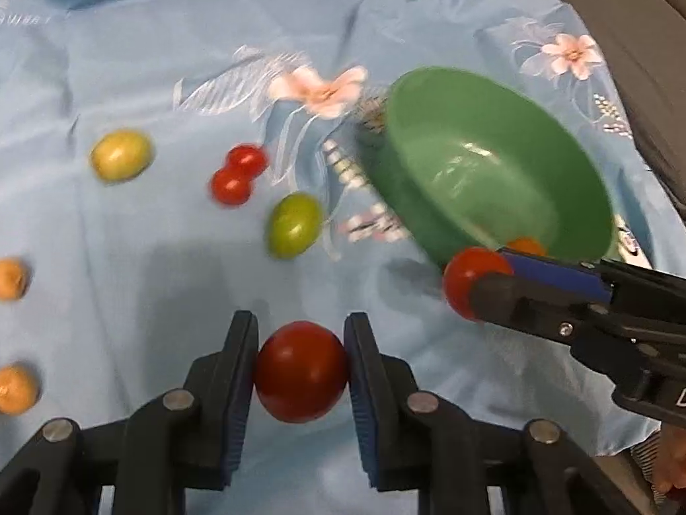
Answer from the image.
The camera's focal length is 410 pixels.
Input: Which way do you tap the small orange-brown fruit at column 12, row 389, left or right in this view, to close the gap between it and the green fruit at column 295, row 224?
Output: right
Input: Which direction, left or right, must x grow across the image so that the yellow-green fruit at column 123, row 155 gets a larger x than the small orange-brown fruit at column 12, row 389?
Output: right
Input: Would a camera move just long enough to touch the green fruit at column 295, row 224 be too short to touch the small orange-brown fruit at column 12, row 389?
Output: no
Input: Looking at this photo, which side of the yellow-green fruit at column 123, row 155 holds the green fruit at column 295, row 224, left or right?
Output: right
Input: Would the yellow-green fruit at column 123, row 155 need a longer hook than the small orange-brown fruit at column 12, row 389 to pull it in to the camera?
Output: yes
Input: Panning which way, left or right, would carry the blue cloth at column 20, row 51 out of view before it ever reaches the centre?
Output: right
